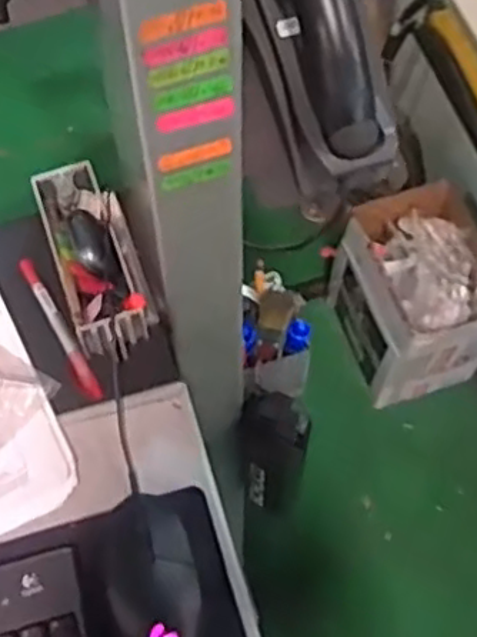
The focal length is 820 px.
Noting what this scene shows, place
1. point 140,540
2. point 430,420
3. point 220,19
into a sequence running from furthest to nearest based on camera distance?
point 430,420
point 140,540
point 220,19

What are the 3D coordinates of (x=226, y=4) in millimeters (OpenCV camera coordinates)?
(-6, -152, 386)

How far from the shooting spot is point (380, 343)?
1572 mm

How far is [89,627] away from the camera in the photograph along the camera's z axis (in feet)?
1.766

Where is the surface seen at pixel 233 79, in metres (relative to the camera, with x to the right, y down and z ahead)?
(-0.003, -0.129, 0.433)

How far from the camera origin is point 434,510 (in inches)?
66.52

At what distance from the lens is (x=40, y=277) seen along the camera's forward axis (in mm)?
652

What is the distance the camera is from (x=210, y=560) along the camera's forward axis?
577 mm

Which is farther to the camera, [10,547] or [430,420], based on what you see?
[430,420]

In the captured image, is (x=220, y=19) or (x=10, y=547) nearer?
(x=220, y=19)

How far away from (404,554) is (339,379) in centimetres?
35.0

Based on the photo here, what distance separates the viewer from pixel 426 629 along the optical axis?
5.229 ft

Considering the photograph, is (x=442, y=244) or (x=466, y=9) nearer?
(x=466, y=9)

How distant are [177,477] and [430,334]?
3.221ft

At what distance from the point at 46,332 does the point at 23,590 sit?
7.45 inches

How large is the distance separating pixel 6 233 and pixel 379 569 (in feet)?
3.889

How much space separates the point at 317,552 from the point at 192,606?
1117 mm

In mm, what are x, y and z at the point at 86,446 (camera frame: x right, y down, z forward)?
(-112, 93, 603)

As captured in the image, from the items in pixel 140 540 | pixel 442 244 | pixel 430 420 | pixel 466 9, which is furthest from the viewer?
pixel 430 420

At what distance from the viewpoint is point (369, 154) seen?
19.05 inches

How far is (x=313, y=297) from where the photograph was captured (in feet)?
6.056

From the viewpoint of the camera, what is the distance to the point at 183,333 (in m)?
0.653

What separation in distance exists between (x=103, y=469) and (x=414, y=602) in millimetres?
1184
